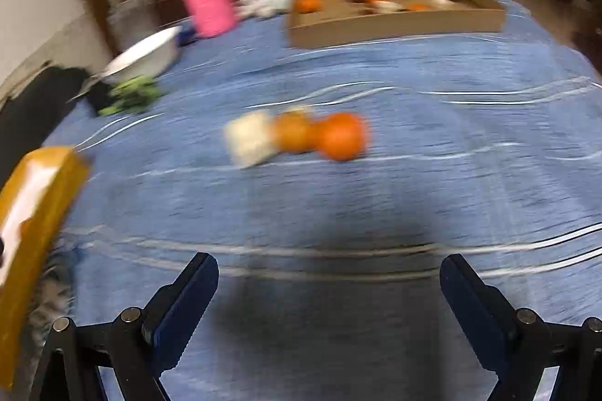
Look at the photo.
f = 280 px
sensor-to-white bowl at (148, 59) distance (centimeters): 34.6
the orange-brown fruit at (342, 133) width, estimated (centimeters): 3.3
